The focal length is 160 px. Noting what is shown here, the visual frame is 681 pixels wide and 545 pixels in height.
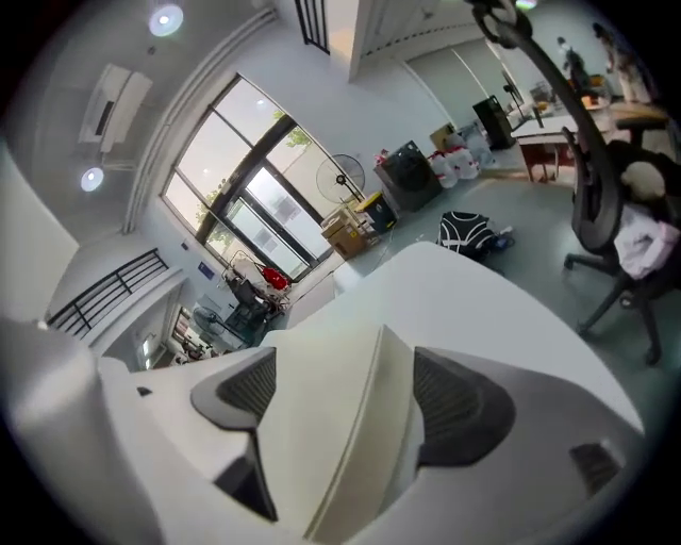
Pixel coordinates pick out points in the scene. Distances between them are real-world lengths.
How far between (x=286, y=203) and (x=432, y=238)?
8.937 feet

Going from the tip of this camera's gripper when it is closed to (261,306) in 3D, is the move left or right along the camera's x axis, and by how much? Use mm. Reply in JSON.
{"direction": "left", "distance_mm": 1376}

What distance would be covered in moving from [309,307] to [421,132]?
11.787 ft

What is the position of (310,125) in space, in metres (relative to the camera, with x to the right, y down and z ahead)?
(-0.507, -2.435, 2.157)

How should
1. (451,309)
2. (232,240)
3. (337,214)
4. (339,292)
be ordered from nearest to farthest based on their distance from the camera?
(451,309)
(339,292)
(337,214)
(232,240)

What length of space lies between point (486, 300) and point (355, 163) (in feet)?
9.270

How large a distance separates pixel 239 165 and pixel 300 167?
1263mm

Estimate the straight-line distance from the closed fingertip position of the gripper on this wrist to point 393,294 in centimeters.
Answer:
13.3

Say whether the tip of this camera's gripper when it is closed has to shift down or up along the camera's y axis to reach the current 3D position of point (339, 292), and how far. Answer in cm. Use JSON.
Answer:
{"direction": "down", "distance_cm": 26.3}

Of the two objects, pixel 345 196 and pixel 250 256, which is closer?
pixel 345 196

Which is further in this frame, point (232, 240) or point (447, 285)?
point (232, 240)

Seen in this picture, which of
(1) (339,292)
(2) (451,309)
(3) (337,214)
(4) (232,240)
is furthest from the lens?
(4) (232,240)

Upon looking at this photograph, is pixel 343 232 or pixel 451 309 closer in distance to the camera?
pixel 451 309

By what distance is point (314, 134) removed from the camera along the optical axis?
7.346 ft

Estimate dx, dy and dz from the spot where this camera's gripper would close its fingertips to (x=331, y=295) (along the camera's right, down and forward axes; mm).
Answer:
(-110, 321, 2057)

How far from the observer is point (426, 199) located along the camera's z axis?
2.023m

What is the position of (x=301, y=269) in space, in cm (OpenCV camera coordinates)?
(-89.3, 4.0, 365.9)

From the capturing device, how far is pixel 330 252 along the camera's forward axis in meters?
3.476

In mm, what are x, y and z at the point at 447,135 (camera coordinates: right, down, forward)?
(1938, -2390, 2054)

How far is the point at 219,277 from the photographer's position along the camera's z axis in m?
3.333

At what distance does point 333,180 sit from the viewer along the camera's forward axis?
2573mm

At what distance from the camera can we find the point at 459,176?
5.955ft

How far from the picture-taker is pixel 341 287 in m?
2.122

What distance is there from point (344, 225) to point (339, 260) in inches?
27.35

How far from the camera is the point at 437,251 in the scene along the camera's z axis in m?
0.204

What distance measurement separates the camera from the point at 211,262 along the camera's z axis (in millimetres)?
3225

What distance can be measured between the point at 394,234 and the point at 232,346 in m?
4.828
